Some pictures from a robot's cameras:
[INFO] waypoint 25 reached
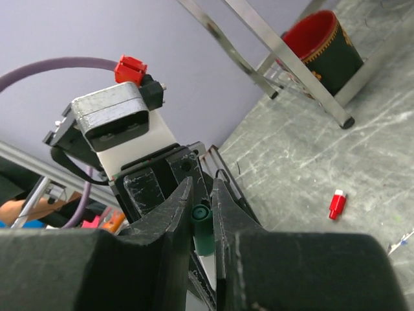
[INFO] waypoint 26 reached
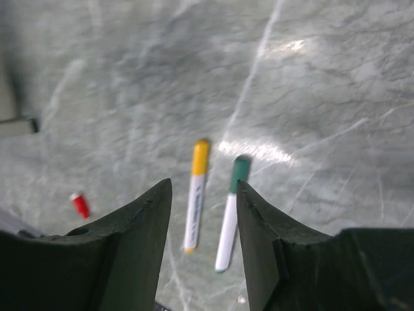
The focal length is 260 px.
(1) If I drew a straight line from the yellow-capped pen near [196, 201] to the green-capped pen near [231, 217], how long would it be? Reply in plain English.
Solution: The segment joining the yellow-capped pen near [196, 201] and the green-capped pen near [231, 217] has a length of 37 mm.
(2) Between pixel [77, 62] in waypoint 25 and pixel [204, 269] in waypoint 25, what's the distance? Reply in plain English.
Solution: Going straight from pixel [77, 62] in waypoint 25 to pixel [204, 269] in waypoint 25 covers 170 mm.
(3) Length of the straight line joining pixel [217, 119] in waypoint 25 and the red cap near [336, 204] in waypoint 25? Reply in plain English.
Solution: The real-world distance between pixel [217, 119] in waypoint 25 and the red cap near [336, 204] in waypoint 25 is approximately 458 mm.
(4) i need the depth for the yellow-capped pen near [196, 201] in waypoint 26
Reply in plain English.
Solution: The estimated depth of the yellow-capped pen near [196, 201] in waypoint 26 from the camera is 246 mm.
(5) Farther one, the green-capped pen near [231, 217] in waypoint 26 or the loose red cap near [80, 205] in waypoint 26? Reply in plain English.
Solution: Between the loose red cap near [80, 205] in waypoint 26 and the green-capped pen near [231, 217] in waypoint 26, the one that lies farther from the camera is the loose red cap.
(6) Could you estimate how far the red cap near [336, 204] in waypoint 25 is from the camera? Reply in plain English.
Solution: The red cap near [336, 204] in waypoint 25 appears at a camera distance of 340 mm.
